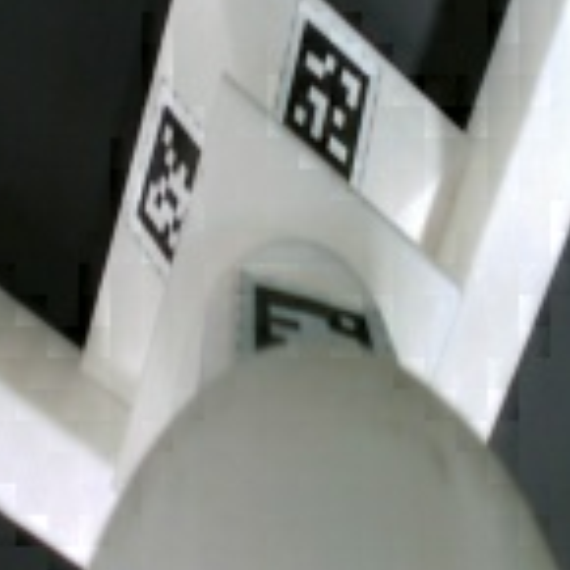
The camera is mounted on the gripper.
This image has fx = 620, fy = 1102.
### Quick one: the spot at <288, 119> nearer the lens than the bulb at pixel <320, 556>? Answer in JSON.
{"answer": false}

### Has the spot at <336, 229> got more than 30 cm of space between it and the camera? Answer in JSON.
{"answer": false}

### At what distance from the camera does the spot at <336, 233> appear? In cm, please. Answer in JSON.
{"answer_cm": 12.7}

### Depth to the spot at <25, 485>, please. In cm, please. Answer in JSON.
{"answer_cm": 16.7}

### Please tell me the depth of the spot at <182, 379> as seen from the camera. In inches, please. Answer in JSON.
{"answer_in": 5.1}

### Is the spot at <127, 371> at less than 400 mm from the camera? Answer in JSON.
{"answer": true}

